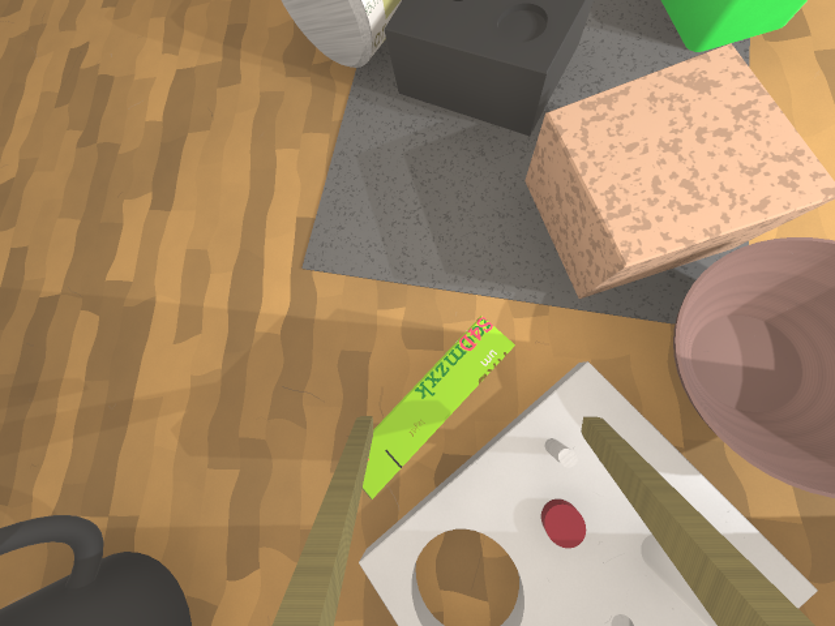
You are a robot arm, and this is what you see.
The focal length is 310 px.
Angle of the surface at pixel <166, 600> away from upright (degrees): 0
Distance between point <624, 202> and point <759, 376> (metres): 0.11
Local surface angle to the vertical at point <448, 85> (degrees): 0
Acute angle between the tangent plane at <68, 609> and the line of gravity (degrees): 0
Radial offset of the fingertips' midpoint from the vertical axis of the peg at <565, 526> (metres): 0.06
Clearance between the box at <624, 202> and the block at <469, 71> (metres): 0.03
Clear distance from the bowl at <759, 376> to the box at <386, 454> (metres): 0.06
